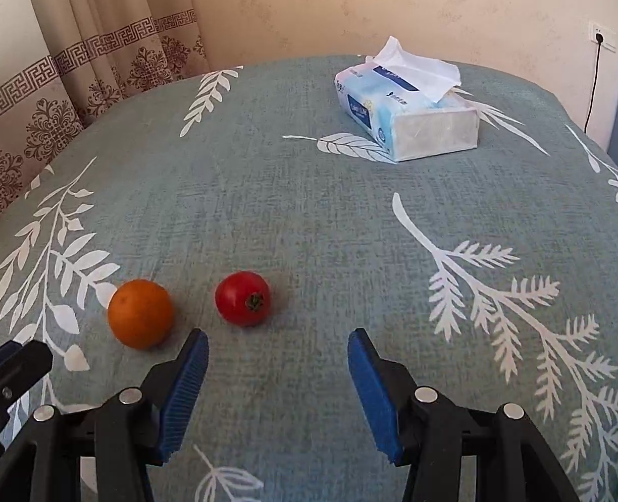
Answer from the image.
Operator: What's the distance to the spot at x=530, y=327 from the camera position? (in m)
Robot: Its depth is about 0.135 m.
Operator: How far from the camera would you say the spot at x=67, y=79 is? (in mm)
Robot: I'd say 375 mm.
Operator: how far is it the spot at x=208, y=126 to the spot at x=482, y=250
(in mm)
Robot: Roughly 300 mm in a straight line.
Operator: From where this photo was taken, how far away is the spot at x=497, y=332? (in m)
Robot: About 0.137 m from the camera.
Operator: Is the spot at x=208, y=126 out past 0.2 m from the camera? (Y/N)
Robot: Y
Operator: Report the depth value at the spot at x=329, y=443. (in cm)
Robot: I'd say 11.5 cm.
